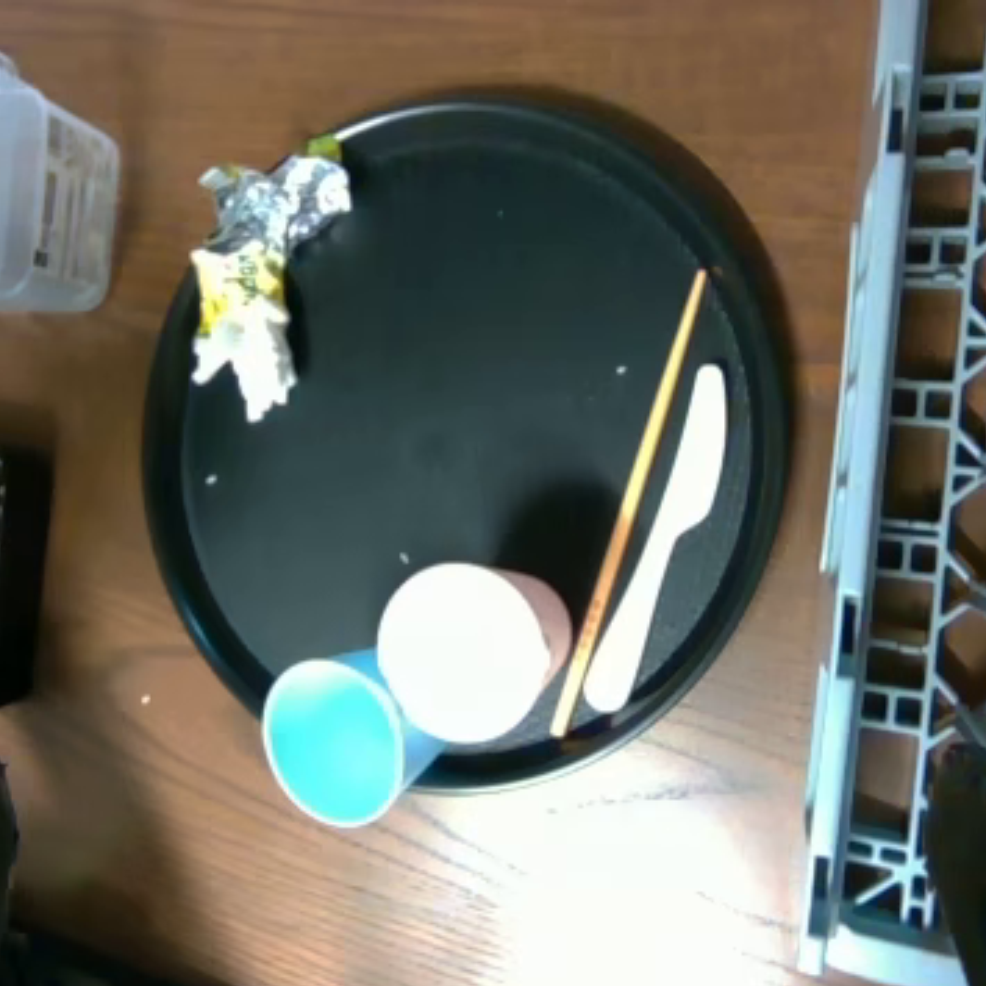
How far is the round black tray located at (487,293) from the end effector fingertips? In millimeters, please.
407 mm
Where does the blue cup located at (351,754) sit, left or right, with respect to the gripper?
left
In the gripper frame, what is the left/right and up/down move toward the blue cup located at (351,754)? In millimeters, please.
left: 58 mm / down: 216 mm
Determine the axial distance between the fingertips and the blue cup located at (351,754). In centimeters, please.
26.4 cm
